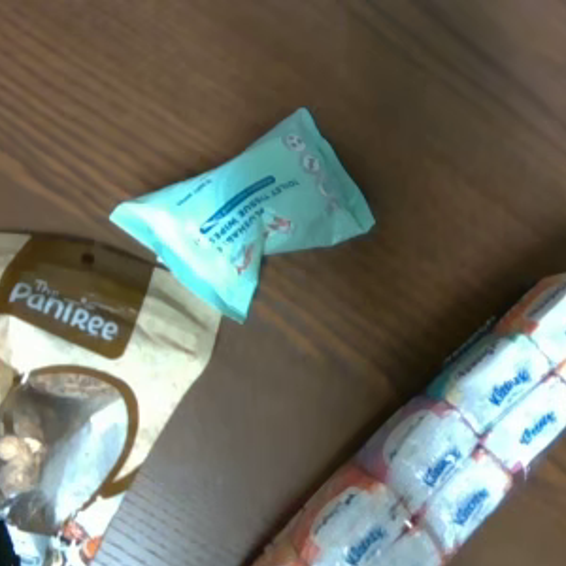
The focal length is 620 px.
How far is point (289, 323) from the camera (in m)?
0.369
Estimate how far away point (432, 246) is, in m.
0.385
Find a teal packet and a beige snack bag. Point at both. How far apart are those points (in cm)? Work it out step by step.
Teal packet: at (278, 204), depth ≈ 32.6 cm
Beige snack bag: at (82, 331), depth ≈ 31.0 cm
Offset across the image ≈ 12.0 cm
Depth offset = 32.6 - 31.0 = 1.6 cm
Total distance = √(offset across the image² + depth offset²) = √(12.0² + 1.6²) = 12.1 cm
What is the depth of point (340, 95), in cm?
37.9
